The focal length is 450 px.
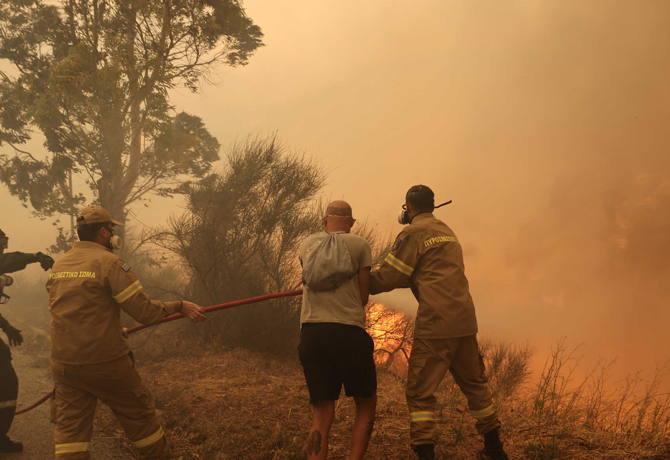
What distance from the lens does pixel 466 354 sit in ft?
10.8

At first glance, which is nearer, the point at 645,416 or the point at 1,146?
the point at 645,416

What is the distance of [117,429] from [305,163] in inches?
206

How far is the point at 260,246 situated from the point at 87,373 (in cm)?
503

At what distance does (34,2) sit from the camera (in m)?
10.5

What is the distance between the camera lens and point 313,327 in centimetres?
300

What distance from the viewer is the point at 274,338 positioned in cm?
726

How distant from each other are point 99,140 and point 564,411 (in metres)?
10.4

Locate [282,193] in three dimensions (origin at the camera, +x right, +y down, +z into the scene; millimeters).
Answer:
(-937, -632, 8303)

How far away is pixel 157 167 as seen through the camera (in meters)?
11.3

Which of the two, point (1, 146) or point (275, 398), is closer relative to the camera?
point (275, 398)

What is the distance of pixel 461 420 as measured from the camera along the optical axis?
4.30 m

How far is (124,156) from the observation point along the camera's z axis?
11.1 meters

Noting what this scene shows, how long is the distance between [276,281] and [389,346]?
2.72 meters

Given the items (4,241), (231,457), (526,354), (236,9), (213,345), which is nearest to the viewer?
(231,457)

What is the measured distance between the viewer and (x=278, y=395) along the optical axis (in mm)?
5369

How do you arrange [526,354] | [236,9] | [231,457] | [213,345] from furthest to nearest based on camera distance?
[526,354], [236,9], [213,345], [231,457]

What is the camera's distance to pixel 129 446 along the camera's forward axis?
4.29 meters

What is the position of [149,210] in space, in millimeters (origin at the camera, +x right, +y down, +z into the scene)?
(-5025, -474, 12653)

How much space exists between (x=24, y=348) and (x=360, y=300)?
8.89m

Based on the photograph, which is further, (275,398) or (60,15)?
(60,15)

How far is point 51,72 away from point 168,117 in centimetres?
215

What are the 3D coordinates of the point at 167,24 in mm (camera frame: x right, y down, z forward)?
(-3431, -4214, 9806)
